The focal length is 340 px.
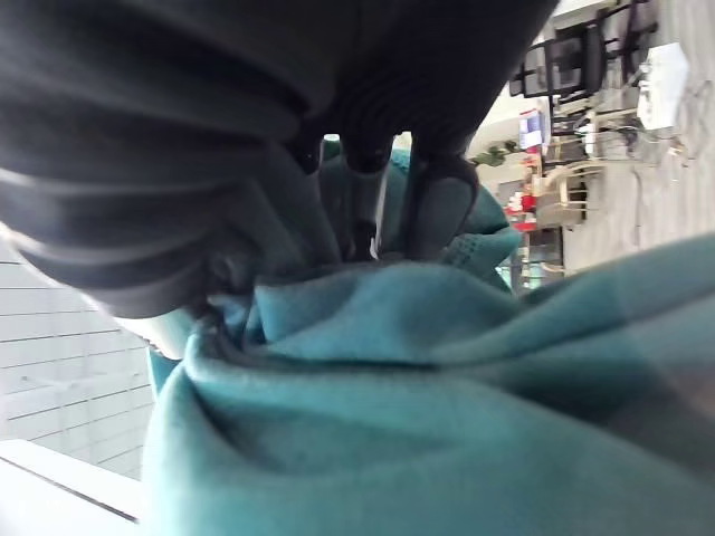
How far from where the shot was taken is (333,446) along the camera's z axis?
2.36 inches

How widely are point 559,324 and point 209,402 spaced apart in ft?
0.25

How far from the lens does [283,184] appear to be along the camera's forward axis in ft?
0.30

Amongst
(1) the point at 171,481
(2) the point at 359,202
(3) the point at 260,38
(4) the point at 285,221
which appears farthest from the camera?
(2) the point at 359,202

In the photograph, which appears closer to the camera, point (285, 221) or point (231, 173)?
point (231, 173)

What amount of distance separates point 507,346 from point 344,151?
0.07 metres

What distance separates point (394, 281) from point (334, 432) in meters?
0.04

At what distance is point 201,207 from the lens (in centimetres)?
8.7

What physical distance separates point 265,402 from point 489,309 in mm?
54

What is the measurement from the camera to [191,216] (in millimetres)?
87

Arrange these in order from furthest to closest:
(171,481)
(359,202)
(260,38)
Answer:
1. (359,202)
2. (171,481)
3. (260,38)

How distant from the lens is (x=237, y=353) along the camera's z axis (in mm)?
89

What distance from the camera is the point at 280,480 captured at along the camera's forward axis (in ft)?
0.20

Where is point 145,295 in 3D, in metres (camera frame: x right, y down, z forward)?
(-0.064, 0.004, 0.107)

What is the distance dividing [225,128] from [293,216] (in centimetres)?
4.2

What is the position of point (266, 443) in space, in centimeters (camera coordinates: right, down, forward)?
(-1.6, 3.2, 6.8)

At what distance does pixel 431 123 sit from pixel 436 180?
0.03 metres

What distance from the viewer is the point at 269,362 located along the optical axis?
0.08m

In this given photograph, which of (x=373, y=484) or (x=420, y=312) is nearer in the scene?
(x=373, y=484)

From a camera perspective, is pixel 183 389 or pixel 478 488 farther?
pixel 183 389

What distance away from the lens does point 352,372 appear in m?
0.07

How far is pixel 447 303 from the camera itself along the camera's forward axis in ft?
0.26

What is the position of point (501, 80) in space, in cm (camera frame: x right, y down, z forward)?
(3.4, -4.6, 7.6)
